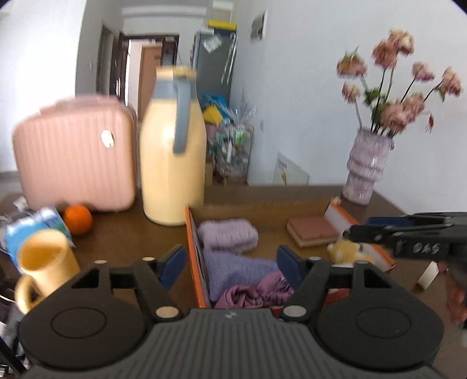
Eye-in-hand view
Quick one: the rolled lilac towel or the orange-edged cardboard box, which is farther out from the camera? Answer in a sentence.
Answer:
The rolled lilac towel is deeper.
Does the yellow jug measure wider than 7.4 centimeters across? True or false?
Answer:
true
